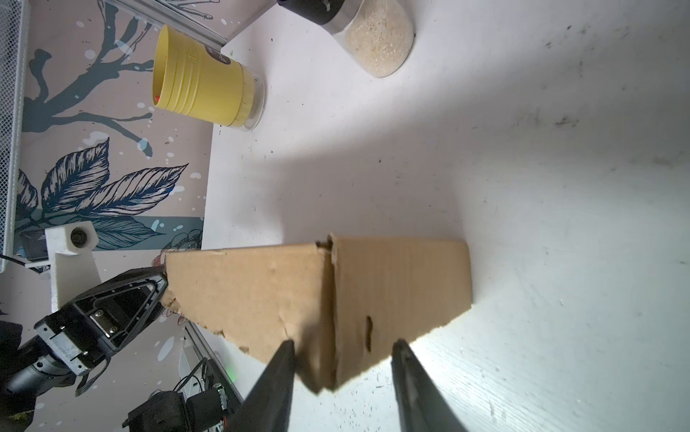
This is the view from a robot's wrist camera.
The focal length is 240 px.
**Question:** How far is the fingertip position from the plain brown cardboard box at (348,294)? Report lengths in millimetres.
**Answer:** 21 millimetres

